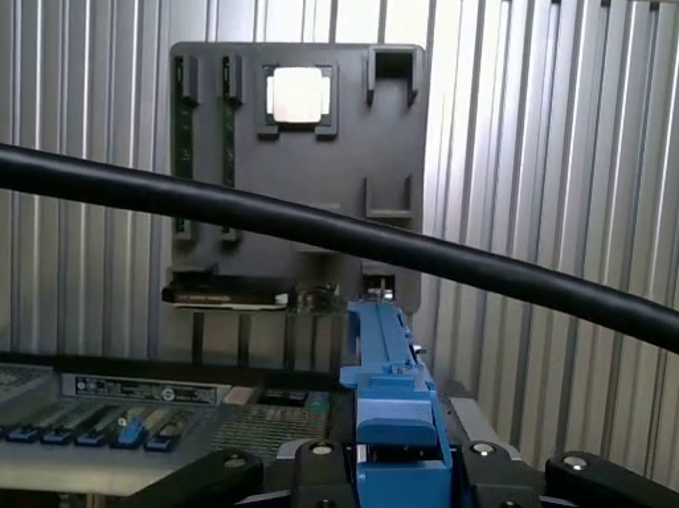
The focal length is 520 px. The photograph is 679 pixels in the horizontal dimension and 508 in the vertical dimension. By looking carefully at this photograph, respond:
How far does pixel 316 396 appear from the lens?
41.4 cm

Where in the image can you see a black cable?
[523, 287]

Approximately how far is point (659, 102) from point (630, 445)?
0.963 ft

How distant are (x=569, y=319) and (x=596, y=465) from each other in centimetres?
36.3

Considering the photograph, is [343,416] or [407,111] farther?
[407,111]

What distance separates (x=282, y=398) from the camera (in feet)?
1.326

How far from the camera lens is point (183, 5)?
0.434 meters

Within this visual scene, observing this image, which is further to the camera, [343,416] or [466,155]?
[466,155]

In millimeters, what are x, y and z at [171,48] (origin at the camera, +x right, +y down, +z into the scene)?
(-136, -166, 430)

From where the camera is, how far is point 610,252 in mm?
434

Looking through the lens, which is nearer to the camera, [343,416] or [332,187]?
[343,416]

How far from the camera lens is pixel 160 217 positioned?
0.443 meters

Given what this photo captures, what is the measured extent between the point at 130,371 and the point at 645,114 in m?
0.480

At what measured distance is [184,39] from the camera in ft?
1.423

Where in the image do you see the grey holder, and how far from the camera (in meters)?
(298, 154), 0.429 meters

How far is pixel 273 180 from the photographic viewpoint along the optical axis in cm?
43.1

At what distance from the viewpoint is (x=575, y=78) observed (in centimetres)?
43.2

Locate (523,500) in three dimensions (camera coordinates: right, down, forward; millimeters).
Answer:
(32, 43, 88)

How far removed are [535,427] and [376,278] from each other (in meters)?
0.198
